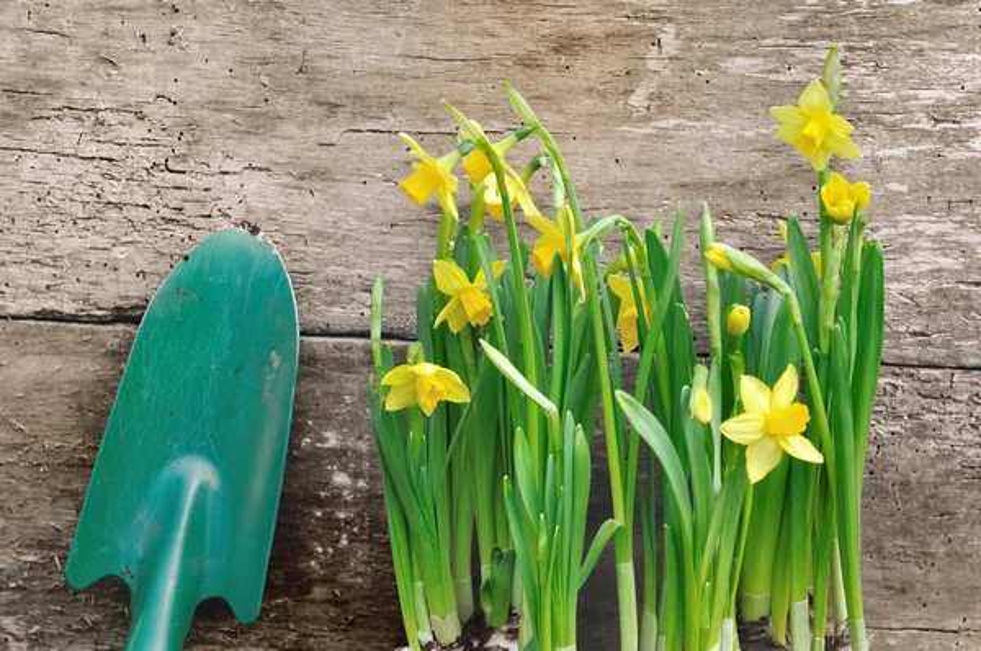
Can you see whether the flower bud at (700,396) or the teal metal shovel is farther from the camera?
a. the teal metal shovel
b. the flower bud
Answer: a
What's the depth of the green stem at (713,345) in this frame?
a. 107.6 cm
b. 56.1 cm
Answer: b
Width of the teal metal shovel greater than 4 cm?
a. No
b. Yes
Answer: b
